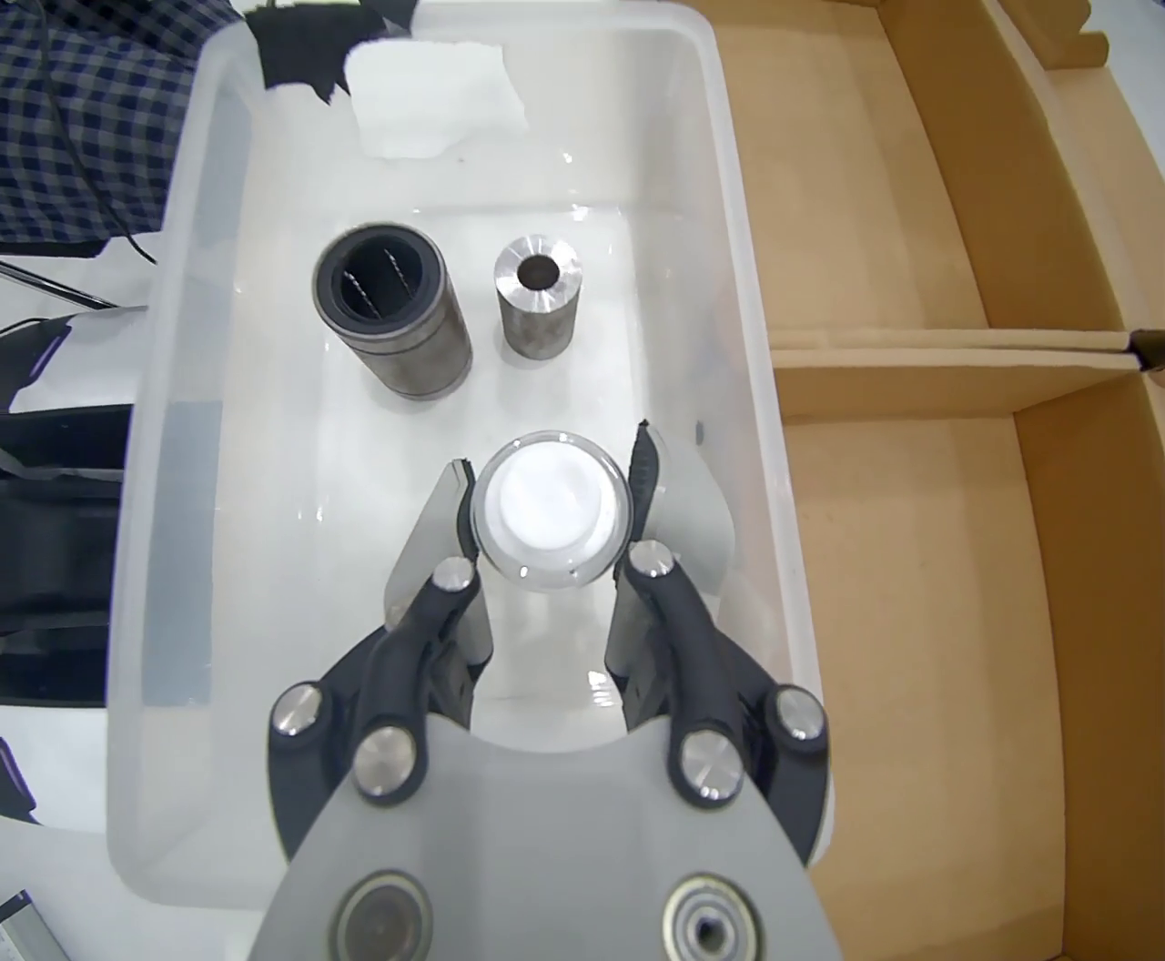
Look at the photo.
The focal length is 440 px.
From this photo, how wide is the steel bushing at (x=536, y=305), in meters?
Around 0.035 meters across.
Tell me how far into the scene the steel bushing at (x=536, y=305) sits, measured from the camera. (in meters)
The depth is 0.185 meters.
